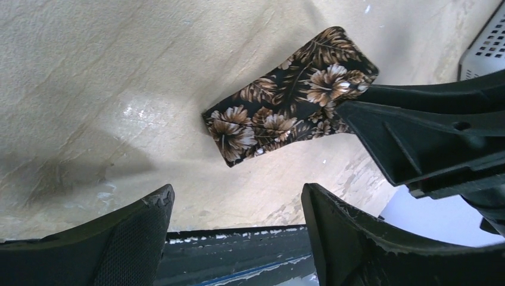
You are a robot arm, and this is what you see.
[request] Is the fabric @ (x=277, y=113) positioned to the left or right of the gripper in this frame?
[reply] right
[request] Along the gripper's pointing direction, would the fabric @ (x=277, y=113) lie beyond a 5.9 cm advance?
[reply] no
